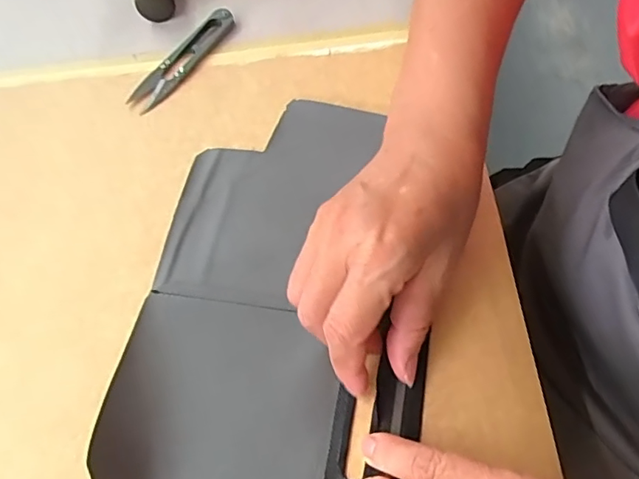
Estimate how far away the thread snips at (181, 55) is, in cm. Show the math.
Endpoints: (132, 108), (229, 11)
Actual size ≈ 10.1 cm
Apparent size = √((229 - 132)² + (108 - 11)²) = 137 px
Focal length ≈ 520 px
Depth = focal length × actual size / apparent size = 520 × 10.1 / 137 = 38.3 cm
